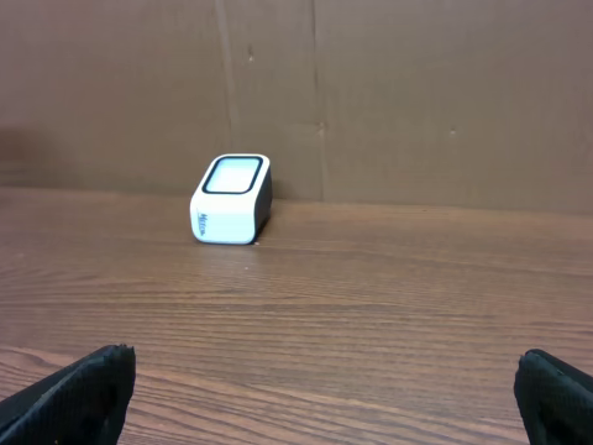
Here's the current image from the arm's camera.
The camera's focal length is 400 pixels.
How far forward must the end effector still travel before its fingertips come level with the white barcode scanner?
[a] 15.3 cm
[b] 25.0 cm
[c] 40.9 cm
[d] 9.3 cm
c
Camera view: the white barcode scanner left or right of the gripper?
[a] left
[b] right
a
